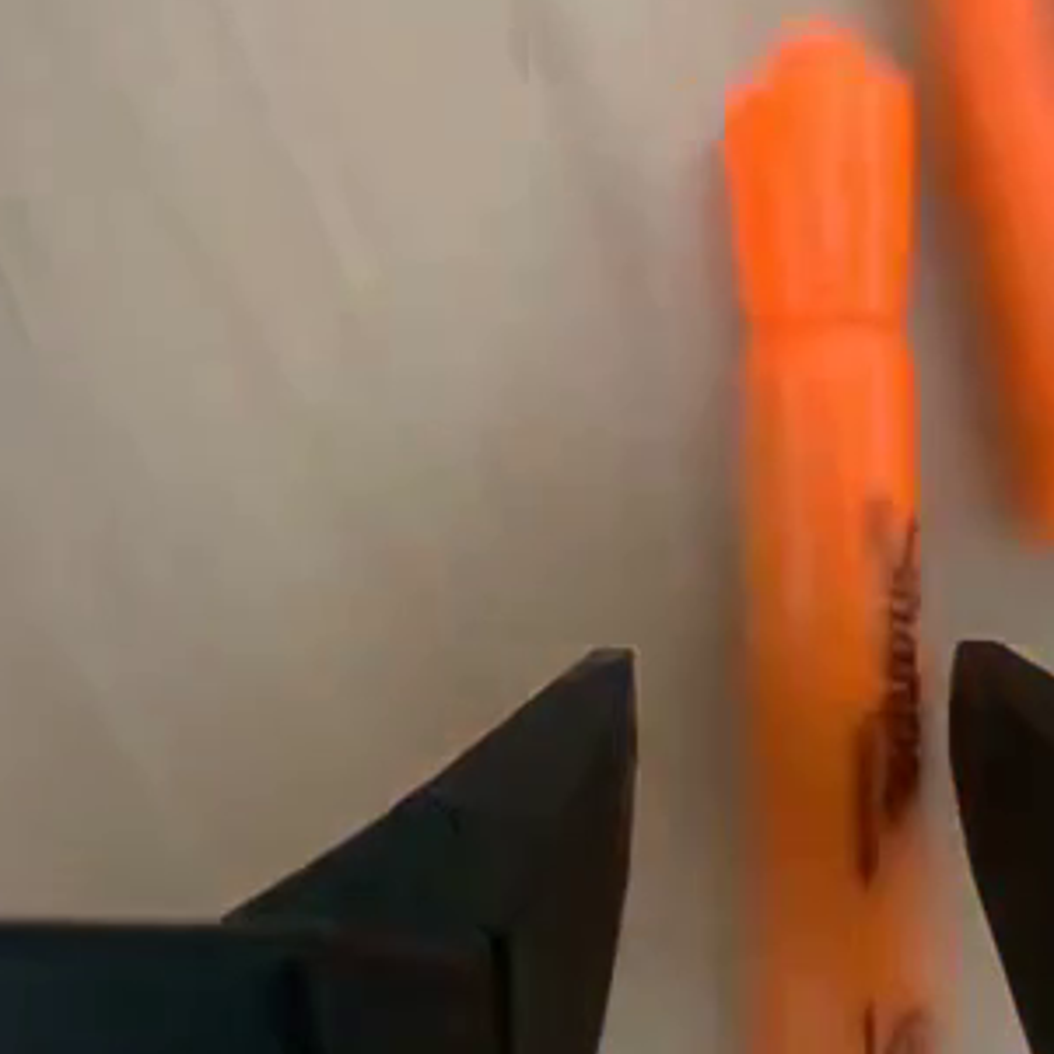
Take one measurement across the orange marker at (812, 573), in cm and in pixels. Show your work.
Actual span ≈ 1.6 cm
Endpoints: (747, 575), (915, 571)
Apparent span = sqrt((915 - 747)^2 + (575 - 571)^2) = 168 px
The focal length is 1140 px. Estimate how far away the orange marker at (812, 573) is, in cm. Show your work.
Depth = focal length * actual span / apparent span = 1140 * 1.6 / 168 = 10.9 cm
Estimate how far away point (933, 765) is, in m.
0.12
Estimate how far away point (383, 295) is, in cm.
11.7
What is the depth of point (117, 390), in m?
0.11
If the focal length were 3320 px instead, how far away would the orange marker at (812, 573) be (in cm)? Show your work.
Depth = focal length * actual span / apparent span = 3320 * 1.6 / 168 = 31.6 cm
